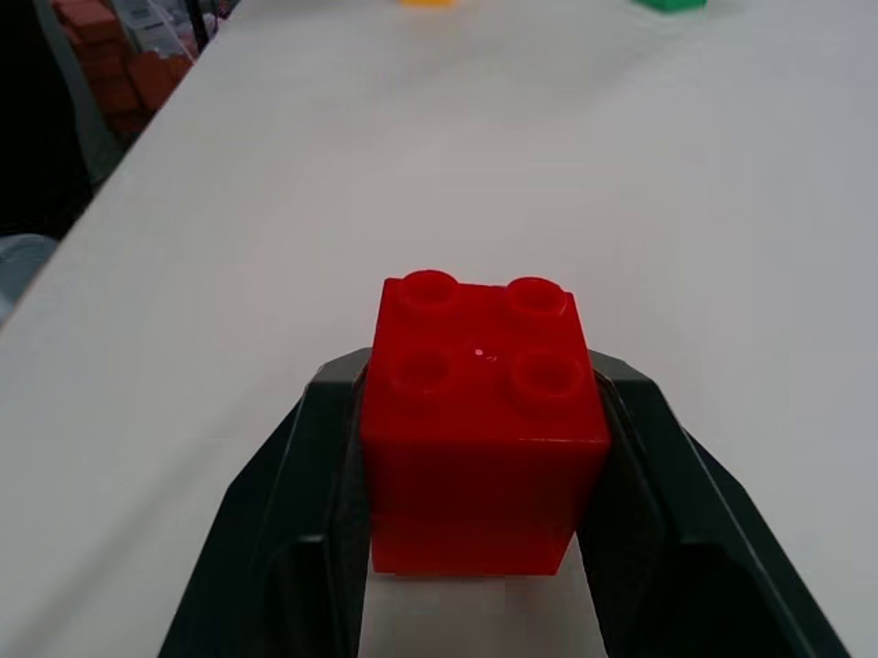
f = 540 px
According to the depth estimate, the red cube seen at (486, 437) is 2.6 inches from the camera.
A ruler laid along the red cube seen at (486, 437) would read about 1.8 inches.
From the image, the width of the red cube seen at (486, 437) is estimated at 1.2 inches.
